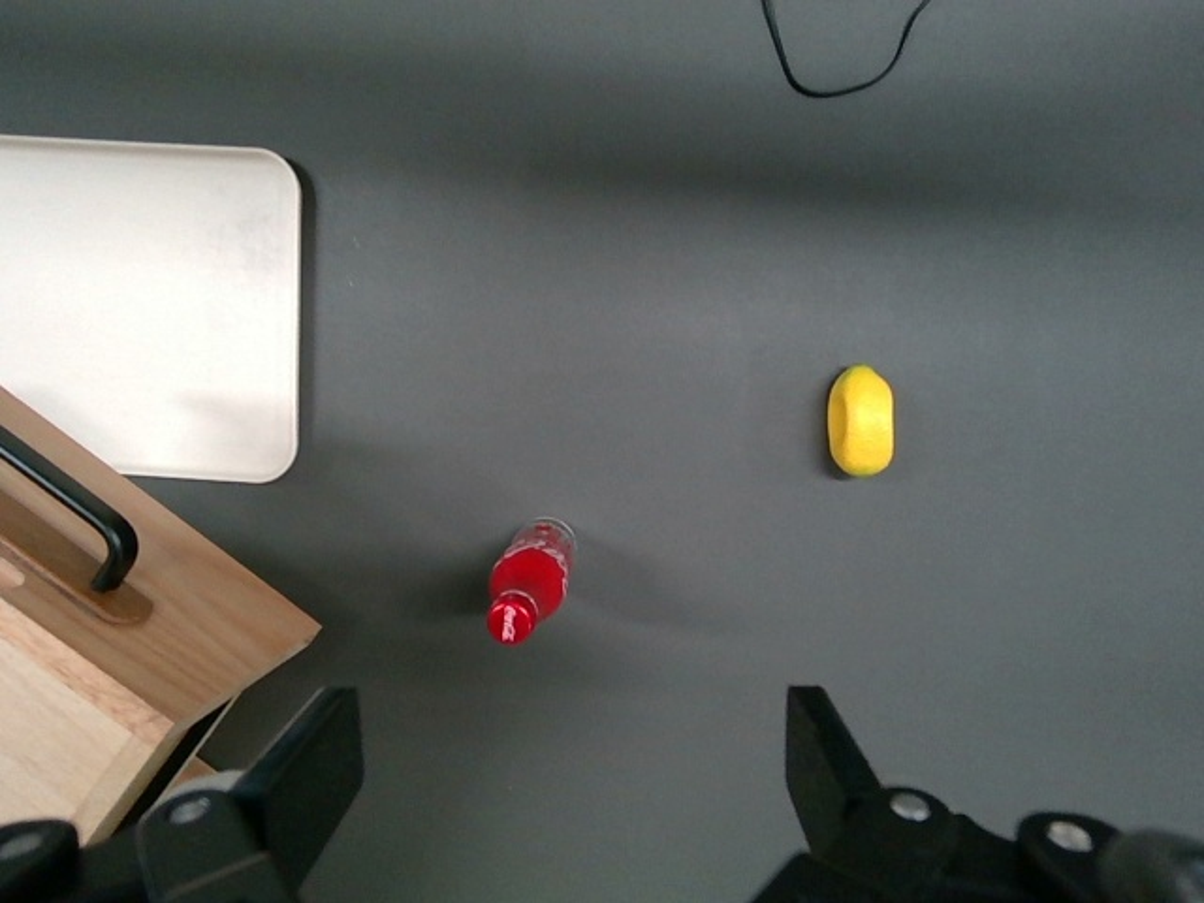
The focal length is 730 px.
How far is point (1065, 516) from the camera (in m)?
0.599
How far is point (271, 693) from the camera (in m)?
0.630
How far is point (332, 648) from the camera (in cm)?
62.5
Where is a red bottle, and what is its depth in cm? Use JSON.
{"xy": [527, 584], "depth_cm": 46.0}
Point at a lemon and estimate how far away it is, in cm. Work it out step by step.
Pixel: (862, 420)
Edge pixels: (859, 364), (859, 476)
Size in the image = 476 - 364 = 112 px
Physical size ~ 8.8 cm
Depth = focal length * physical size / size in the image = 730 * 8.8 / 112 = 57.4 cm
